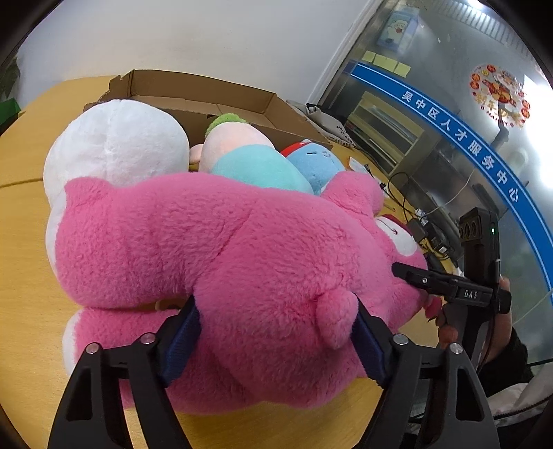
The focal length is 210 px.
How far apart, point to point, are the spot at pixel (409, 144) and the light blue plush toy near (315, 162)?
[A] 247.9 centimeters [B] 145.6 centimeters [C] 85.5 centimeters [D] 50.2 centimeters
C
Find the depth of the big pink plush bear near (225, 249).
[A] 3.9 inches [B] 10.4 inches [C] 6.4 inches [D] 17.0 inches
A
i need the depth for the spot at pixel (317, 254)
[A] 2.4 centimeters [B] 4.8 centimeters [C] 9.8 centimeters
C
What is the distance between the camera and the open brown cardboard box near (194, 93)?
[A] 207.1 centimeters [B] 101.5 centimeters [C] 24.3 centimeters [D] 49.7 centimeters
D
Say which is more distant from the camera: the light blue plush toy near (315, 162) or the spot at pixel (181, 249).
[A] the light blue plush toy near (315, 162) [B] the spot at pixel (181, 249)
A
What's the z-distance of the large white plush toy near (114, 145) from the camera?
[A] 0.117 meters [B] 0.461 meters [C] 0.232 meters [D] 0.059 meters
A
